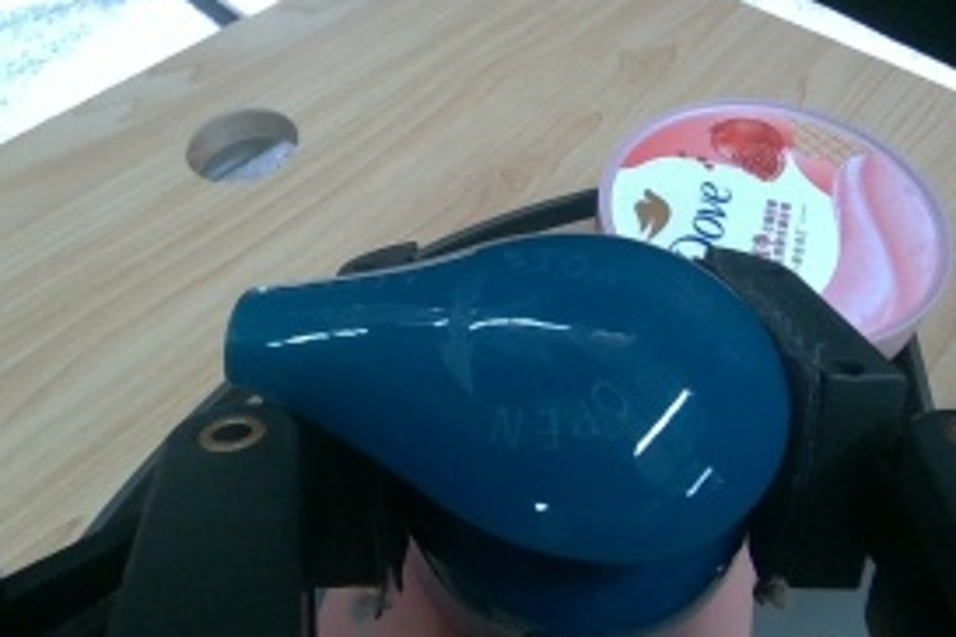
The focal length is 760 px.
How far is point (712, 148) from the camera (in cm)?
22.7
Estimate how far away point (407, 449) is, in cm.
7.1
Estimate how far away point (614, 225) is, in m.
0.209
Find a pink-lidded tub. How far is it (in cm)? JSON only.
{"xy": [744, 176], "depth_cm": 21.9}
